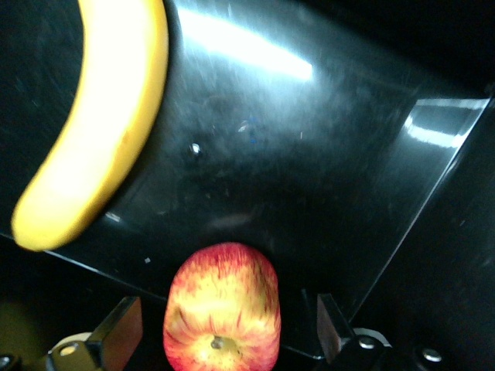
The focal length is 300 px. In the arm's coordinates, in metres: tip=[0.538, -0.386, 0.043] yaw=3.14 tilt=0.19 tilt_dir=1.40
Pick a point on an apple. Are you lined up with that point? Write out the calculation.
Apple: at (222, 313)
Spot straight below the gripper: (231, 302)
Gap right in the image ≈ -0.002 m
Gap up in the image ≈ 0.009 m (measured in the arm's xy plane; from this camera angle, the point appears below the landing spot)
Image right, in the arm's axes = (cos(yaw), sin(yaw)) = (cos(3.14), sin(3.14)) = (-1.000, 0.002)
Image up, in the arm's axes = (-sin(yaw), cos(yaw)) = (-0.002, -1.000)
Move = gap right × image right + gap up × image up = -0.002 × (-1.000, 0.002) + 0.009 × (-0.002, -1.000) = (0.002, -0.009) m
Goal = tip + move = (0.538, -0.386) + (0.002, -0.009) = (0.540, -0.395) m
Distance to move = √(0.002² + (-0.009)²) = 0.009 m
Lined up (within 0.02 m)? 0.009 < 0.02, so yes
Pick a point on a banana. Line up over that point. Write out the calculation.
Banana: at (102, 138)
Spot straight below the gripper: (231, 302)
Gap right in the image ≈ -0.062 m
Gap up in the image ≈ 0.090 m
Image right, in the arm's axes = (cos(yaw), sin(yaw)) = (cos(3.14), sin(3.14)) = (-1.000, 0.002)
Image up, in the arm's axes = (-sin(yaw), cos(yaw)) = (-0.002, -1.000)
Move = gap right × image right + gap up × image up = -0.062 × (-1.000, 0.002) + 0.090 × (-0.002, -1.000) = (0.062, -0.090) m
Goal = tip + move = (0.538, -0.386) + (0.062, -0.090) = (0.600, -0.476) m
Distance to move = √(0.062² + (-0.090)²) = 0.109 m
Lined up before the move (within 0.02 m)? 0.109 ≥ 0.02, so no
